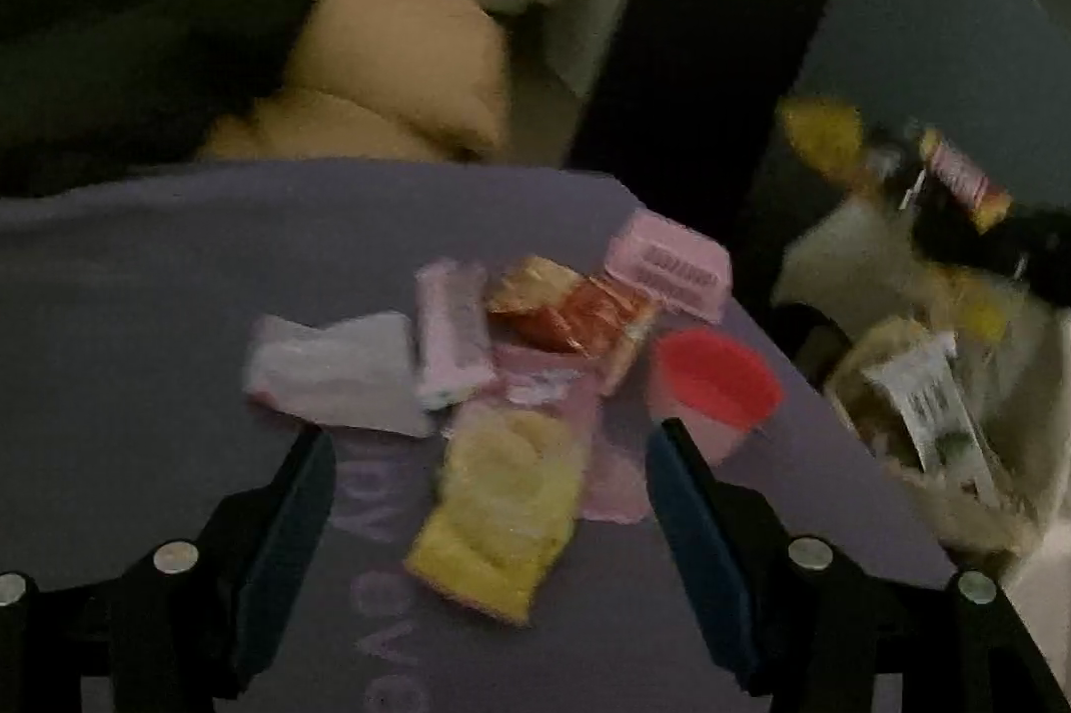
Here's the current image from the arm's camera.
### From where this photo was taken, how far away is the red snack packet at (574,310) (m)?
0.309

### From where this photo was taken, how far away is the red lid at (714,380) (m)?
0.282

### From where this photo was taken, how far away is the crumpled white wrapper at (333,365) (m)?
0.265

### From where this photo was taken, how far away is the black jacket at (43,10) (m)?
0.384

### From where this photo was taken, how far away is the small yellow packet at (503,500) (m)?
0.216

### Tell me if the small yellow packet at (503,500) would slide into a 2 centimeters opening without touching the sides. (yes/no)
no

